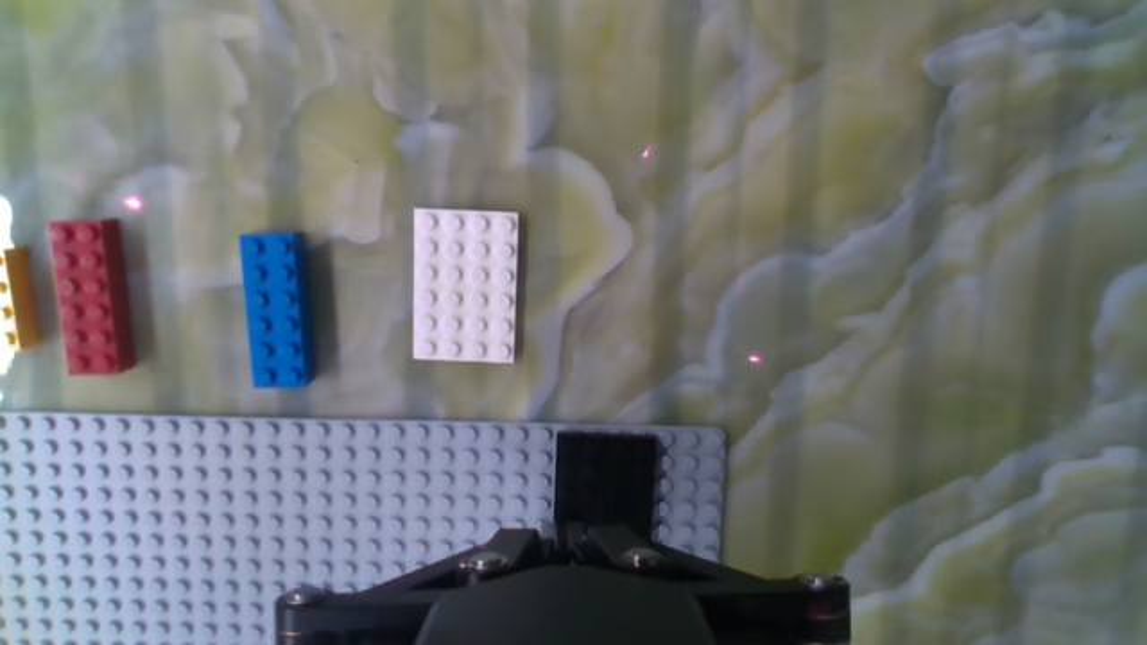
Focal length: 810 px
Euclidean distance the white brick seen at column 466, row 283 to the black brick seen at column 604, row 481 ... 3.0 inches
the red brick seen at column 88, row 294 len ... 1.8 inches
the blue brick seen at column 275, row 310 len ... 1.8 inches
